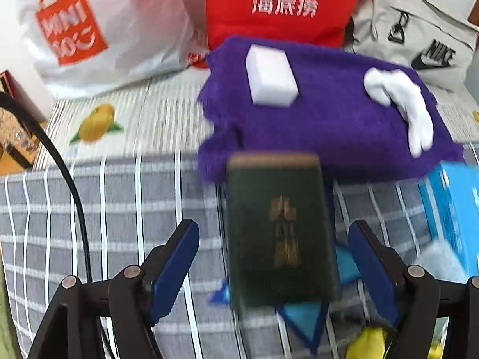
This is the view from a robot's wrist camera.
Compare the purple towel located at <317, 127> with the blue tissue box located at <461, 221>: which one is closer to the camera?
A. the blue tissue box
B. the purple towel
A. the blue tissue box
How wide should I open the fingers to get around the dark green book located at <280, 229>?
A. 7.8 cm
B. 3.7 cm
A. 7.8 cm
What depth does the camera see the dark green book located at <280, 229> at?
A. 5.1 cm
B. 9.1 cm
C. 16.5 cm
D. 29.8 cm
C. 16.5 cm
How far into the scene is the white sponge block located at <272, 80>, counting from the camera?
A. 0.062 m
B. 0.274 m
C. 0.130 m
B. 0.274 m
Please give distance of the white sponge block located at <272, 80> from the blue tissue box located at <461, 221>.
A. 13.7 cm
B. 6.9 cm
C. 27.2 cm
C. 27.2 cm
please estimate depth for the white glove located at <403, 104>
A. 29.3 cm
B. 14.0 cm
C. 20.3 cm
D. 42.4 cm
A. 29.3 cm
